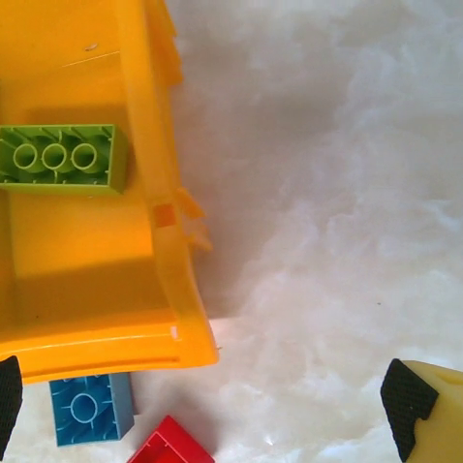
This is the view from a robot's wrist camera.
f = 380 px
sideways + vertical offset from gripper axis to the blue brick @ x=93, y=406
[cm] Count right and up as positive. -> -5.0, -7.8
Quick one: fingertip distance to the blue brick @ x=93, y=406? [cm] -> 10.9
